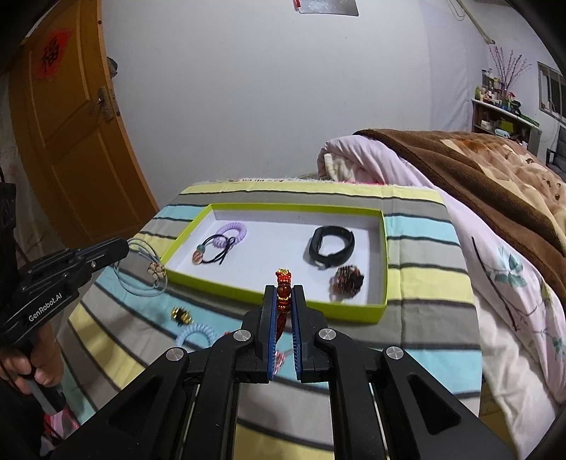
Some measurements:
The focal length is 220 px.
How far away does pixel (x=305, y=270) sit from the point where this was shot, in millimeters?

259 millimeters

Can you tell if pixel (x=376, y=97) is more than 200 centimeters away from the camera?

nope

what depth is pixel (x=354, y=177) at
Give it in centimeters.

58.4 centimeters

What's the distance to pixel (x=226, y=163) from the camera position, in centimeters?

127.7 centimeters

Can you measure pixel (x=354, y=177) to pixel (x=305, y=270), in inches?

16.8 inches

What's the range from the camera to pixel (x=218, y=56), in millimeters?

854 millimeters

